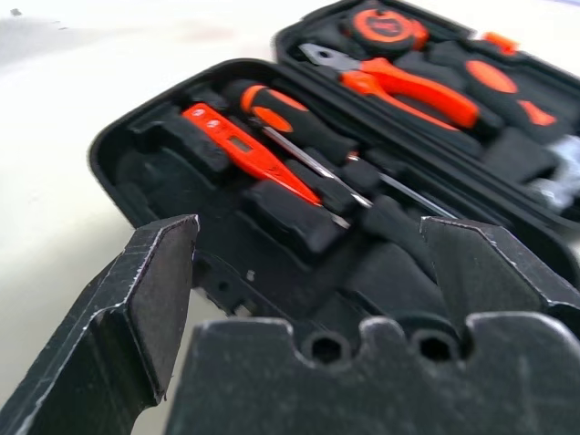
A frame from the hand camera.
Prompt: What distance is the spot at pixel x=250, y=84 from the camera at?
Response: 247 mm

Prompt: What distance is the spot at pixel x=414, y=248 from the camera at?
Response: 177 mm

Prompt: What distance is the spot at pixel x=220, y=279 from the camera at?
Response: 159 mm

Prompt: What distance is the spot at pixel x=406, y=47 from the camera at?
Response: 276 mm

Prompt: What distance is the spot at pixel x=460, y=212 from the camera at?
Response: 200 mm

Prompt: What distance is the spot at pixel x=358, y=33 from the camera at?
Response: 279 mm

